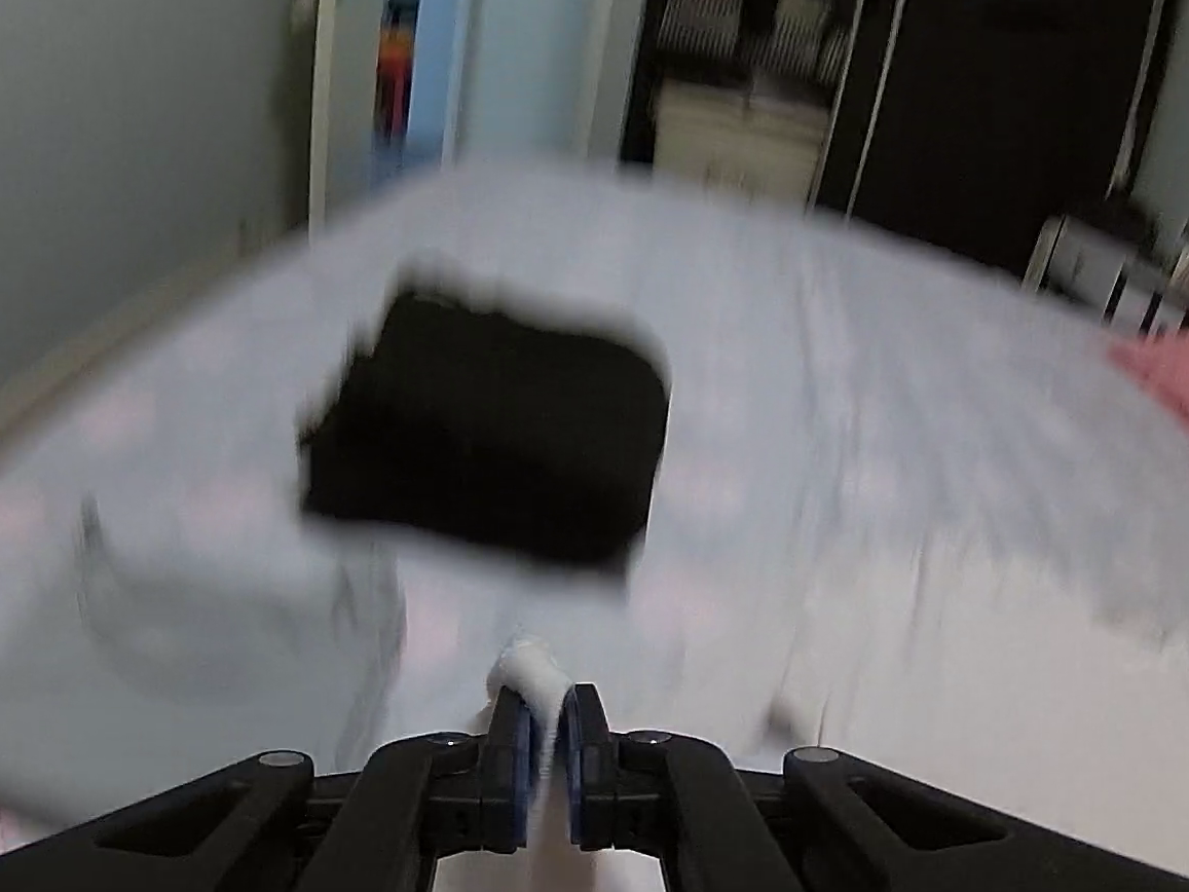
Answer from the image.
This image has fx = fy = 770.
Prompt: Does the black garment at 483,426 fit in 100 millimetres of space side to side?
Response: no

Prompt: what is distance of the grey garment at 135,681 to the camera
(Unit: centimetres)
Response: About 35.6 centimetres.

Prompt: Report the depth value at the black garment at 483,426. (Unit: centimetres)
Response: Its depth is about 46.7 centimetres.

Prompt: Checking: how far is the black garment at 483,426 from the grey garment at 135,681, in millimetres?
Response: I get 252 millimetres.

